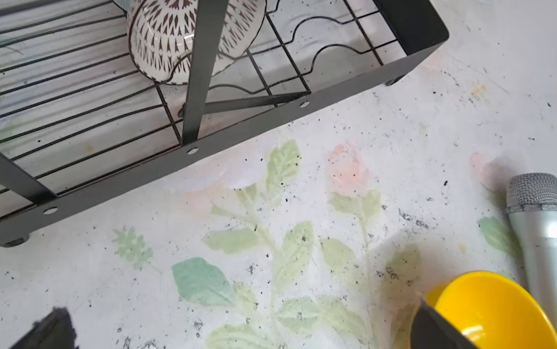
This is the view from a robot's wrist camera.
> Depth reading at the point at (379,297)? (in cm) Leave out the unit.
31.7
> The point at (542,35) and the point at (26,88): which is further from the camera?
point at (542,35)
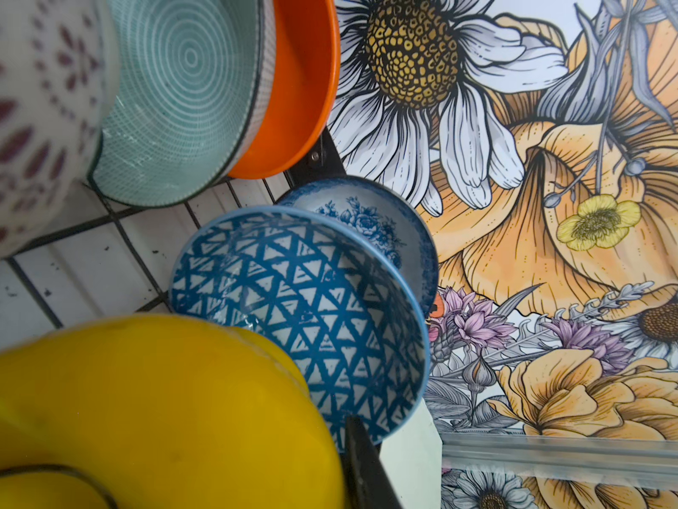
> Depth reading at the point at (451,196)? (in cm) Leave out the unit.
34.5
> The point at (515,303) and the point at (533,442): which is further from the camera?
point at (533,442)
